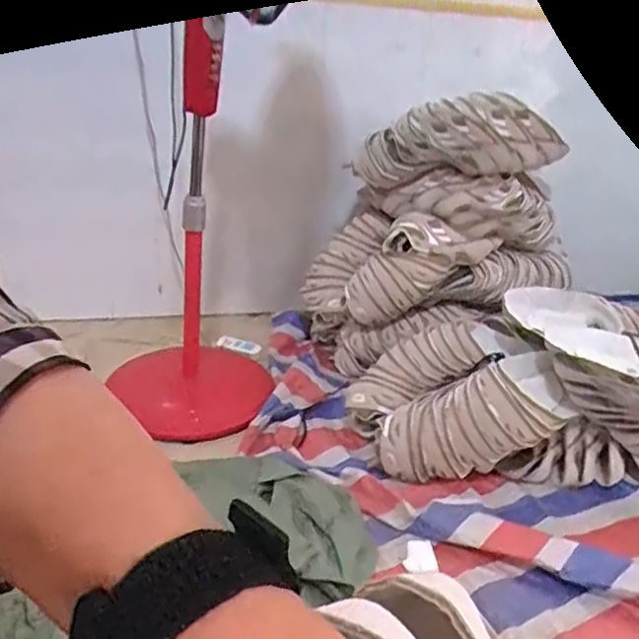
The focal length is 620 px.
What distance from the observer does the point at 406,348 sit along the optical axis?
144.4 cm

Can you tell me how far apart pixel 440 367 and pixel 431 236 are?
1.230 ft

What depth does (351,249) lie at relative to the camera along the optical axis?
184.7 centimetres

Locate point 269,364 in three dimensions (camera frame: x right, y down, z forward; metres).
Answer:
(-0.150, 0.135, 1.861)

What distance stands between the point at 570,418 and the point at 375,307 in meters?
0.542

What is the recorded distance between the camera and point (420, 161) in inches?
60.11

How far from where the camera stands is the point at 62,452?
0.619 ft

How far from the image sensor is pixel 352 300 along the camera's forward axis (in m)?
1.602

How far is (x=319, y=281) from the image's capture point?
1795 mm

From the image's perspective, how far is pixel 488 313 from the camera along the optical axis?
5.592ft

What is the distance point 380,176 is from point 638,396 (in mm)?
860

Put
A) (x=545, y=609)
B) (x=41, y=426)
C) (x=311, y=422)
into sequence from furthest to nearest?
(x=311, y=422) → (x=545, y=609) → (x=41, y=426)

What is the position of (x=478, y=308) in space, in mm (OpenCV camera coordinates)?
(437, -31, 1694)

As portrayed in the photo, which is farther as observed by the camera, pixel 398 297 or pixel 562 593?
pixel 398 297

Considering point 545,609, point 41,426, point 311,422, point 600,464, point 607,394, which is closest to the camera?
point 41,426

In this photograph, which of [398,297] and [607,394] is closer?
[607,394]

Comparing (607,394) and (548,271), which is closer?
(607,394)

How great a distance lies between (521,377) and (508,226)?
493 mm

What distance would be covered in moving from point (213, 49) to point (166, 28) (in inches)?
11.97

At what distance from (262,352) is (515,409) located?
857 mm

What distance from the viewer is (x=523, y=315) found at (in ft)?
4.575

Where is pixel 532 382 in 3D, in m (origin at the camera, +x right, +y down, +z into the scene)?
(0.453, 0.133, 1.310)

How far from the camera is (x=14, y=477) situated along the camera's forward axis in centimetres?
17.9
